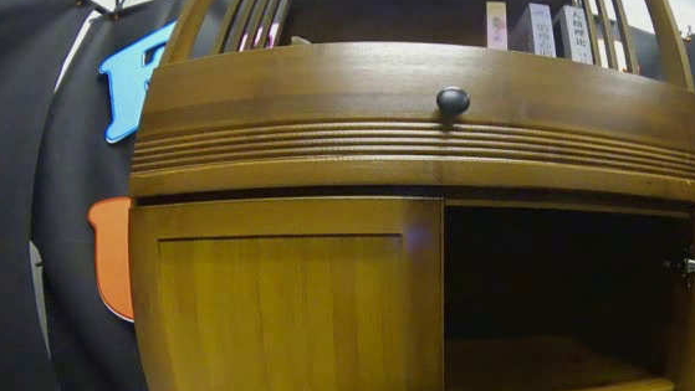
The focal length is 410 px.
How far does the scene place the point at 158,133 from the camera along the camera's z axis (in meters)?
0.33

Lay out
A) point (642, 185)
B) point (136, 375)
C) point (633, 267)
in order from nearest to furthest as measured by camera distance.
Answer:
point (642, 185)
point (633, 267)
point (136, 375)

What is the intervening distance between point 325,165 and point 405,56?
0.422 ft

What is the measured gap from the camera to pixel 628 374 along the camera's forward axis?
1.010 feet

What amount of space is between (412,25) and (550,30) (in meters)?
0.29

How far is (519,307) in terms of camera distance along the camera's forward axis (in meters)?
0.57

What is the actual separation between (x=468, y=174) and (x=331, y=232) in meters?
0.12

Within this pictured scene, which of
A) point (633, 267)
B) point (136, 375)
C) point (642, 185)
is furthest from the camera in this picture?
point (136, 375)

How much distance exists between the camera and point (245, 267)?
0.31m

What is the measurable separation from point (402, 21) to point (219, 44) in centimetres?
43.4

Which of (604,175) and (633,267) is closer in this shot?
(604,175)

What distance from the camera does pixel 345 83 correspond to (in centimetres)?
32.6

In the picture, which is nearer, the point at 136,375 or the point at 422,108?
the point at 422,108

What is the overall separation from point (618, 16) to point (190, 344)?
2.379 feet

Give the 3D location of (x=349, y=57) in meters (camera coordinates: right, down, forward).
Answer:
(-0.006, -0.137, 0.331)

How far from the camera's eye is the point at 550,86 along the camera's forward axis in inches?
12.37

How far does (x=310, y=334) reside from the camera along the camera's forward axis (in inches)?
11.73

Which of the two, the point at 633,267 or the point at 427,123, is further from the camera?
the point at 633,267

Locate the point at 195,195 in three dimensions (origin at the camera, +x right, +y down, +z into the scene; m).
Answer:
(-0.127, -0.006, 0.317)

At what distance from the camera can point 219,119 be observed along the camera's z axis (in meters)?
0.33

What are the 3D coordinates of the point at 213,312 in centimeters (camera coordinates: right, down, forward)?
(-11.5, 9.9, 30.3)

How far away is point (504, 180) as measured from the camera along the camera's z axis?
0.973 ft

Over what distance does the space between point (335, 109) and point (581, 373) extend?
40.0cm
